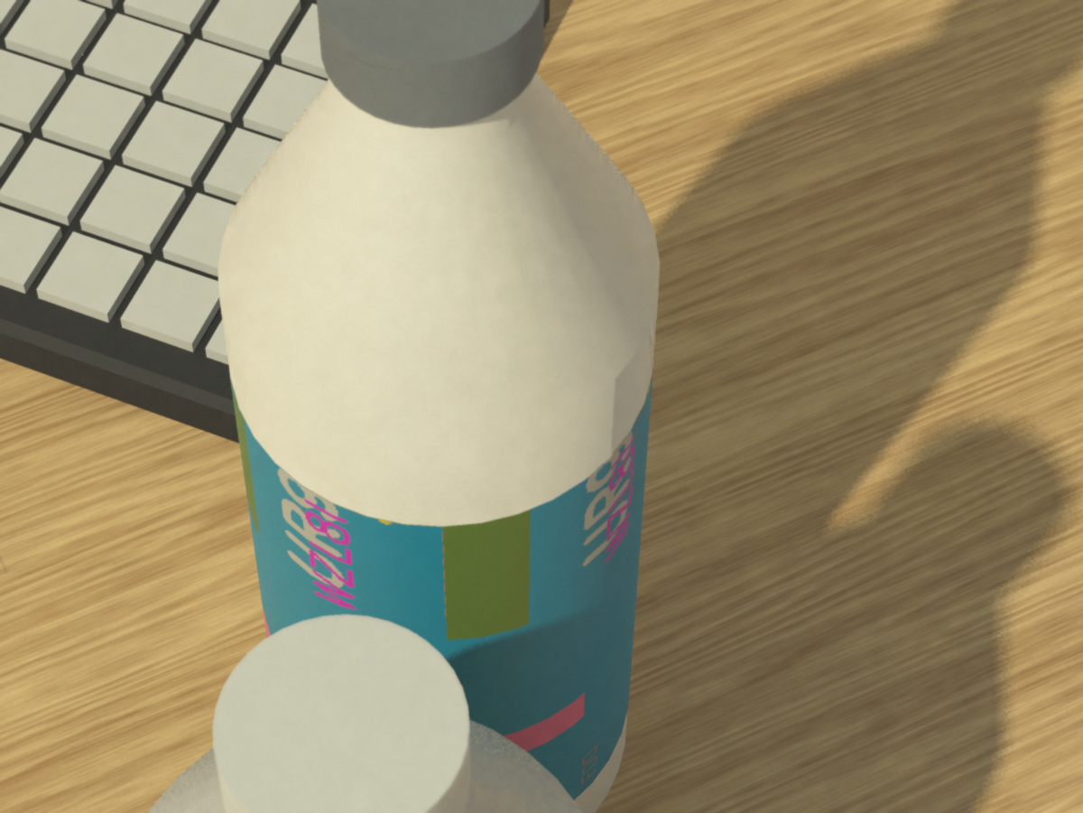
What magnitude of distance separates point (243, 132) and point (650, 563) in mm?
129

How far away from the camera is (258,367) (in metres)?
0.411

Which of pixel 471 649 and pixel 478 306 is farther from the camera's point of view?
pixel 471 649

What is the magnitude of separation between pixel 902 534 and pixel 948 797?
0.190 feet

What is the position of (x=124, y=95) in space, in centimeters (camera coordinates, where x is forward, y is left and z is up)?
(60.7, 8.9, 6.6)

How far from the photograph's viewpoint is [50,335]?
0.575 m

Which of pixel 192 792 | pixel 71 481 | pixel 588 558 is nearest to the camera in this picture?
pixel 192 792

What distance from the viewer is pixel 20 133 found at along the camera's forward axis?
600 mm

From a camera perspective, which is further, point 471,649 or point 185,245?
point 185,245

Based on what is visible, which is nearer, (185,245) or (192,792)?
(192,792)

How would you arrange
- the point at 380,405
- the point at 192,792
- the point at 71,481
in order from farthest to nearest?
the point at 71,481 → the point at 380,405 → the point at 192,792

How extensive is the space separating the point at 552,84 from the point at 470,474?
0.235 metres

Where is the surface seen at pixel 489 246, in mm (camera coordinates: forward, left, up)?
(390, 7, 22)

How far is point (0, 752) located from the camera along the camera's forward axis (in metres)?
0.538

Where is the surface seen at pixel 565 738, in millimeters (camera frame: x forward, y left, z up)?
(493, -4, -57)

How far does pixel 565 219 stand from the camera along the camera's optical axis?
0.397 meters

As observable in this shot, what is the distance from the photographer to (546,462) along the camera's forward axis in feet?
1.362

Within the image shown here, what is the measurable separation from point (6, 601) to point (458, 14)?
22.8cm

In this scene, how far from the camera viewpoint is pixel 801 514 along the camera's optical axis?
0.569m

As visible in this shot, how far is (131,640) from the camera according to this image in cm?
55.1

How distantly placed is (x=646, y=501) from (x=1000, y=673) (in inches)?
3.06

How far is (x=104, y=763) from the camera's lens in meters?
0.537

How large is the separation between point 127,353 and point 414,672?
24.9cm
